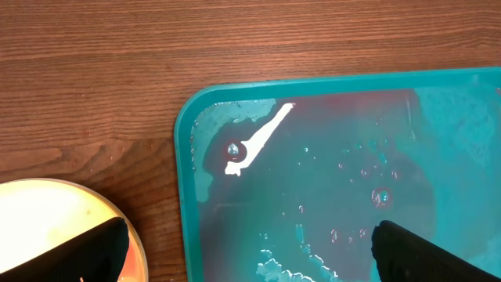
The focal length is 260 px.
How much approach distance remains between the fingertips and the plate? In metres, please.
0.098 m.
